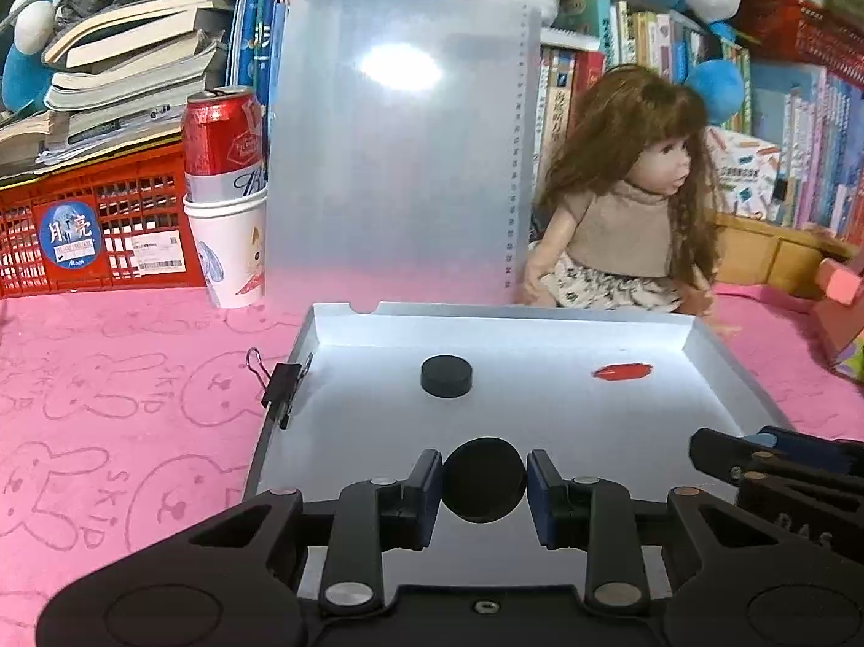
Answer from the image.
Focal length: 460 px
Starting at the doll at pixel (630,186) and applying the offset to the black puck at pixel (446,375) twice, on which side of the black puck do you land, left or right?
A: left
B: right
A
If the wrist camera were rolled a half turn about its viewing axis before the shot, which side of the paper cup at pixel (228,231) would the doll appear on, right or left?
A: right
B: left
B
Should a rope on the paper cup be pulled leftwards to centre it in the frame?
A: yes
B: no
B
